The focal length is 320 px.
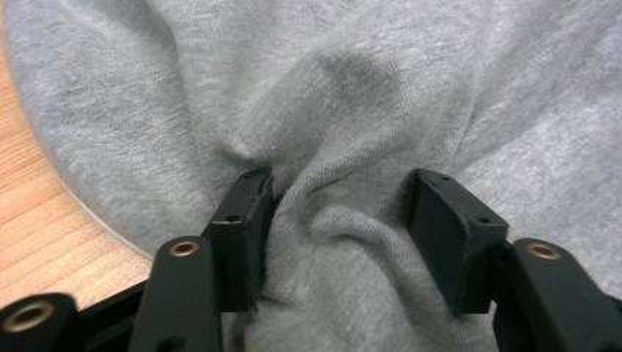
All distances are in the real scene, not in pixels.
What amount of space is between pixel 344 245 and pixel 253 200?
0.030 meters

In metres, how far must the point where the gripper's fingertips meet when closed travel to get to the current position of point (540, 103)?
0.084

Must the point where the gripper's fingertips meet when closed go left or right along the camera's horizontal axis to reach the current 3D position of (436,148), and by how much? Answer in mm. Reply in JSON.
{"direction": "right", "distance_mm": 30}

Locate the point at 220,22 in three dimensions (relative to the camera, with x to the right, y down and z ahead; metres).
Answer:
(-0.031, -0.052, 0.108)

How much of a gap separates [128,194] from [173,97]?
3.5 cm

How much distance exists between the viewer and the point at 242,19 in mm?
113

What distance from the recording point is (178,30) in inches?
4.08

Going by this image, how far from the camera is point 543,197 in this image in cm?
9.9

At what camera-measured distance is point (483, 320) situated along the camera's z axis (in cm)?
7.9

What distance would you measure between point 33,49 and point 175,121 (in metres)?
0.053

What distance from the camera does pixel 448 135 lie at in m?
0.100

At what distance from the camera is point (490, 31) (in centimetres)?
11.3

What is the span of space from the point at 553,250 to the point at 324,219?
53 mm

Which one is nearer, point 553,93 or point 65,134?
point 65,134

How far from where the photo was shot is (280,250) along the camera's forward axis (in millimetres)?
87

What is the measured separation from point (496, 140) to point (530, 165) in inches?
0.51

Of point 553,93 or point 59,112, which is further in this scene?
point 553,93

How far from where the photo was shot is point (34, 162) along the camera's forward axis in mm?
121

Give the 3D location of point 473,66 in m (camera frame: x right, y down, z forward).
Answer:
(0.052, -0.035, 0.102)

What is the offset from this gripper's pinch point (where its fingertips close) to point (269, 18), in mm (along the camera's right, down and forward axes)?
(-25, -67, 5)

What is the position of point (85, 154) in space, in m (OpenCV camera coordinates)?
(-0.068, -0.007, 0.095)

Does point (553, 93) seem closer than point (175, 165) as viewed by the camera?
No

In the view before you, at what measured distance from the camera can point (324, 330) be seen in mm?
81

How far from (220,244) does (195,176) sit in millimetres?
35

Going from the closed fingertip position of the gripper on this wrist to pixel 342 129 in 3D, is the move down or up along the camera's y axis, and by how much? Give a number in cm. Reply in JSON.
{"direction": "up", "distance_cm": 2.1}
